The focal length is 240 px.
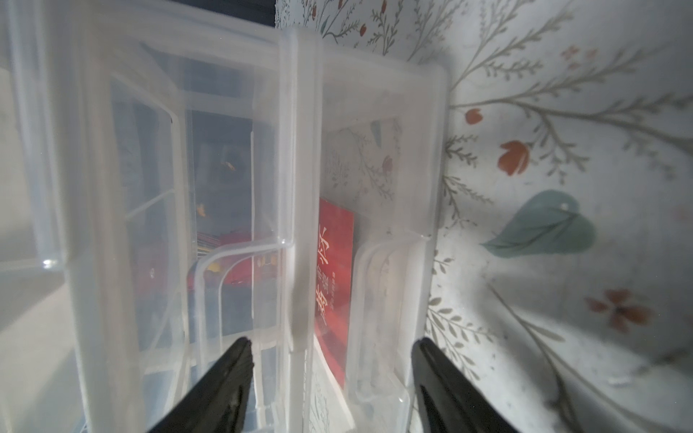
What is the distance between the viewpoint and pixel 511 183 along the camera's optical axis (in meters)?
0.089

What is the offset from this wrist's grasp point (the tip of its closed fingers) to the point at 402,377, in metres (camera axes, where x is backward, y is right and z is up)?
(-0.052, 0.040, -0.042)

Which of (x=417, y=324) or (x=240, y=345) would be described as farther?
(x=417, y=324)

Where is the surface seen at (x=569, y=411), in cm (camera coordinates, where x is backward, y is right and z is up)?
(-7.5, 7.2, -5.7)

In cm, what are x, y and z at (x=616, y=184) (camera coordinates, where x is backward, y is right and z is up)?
(-6.5, 7.5, 0.7)

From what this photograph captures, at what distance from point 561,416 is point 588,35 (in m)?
0.107

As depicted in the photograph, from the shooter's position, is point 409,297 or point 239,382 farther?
point 409,297

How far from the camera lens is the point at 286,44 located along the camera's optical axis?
0.282 ft

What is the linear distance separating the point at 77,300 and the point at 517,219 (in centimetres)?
14.5

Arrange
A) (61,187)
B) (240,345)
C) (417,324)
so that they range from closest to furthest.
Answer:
(61,187), (240,345), (417,324)

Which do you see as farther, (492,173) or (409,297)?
(409,297)

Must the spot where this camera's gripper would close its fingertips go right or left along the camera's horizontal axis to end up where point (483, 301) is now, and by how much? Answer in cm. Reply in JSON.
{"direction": "right", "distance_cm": 6.0}

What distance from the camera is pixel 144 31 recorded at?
2.88 inches

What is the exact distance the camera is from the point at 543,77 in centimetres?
8.0

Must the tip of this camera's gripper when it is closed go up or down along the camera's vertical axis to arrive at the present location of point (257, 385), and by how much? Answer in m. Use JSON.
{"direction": "down", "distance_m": 0.043}

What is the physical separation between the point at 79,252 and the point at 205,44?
0.071m

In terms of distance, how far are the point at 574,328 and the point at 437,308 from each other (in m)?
0.054

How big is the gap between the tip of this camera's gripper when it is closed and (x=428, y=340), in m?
0.035

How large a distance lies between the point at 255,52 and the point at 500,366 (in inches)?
5.61

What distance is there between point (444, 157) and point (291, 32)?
8.2 centimetres

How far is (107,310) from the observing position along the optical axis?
79 millimetres

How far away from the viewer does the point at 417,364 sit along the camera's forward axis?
0.092 meters

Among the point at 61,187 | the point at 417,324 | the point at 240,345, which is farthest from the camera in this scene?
the point at 417,324

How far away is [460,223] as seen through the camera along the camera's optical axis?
109mm

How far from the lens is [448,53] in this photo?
0.113m

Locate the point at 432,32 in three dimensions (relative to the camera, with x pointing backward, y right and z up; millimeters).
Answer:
(-122, 48, 85)

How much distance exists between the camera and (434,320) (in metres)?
0.124
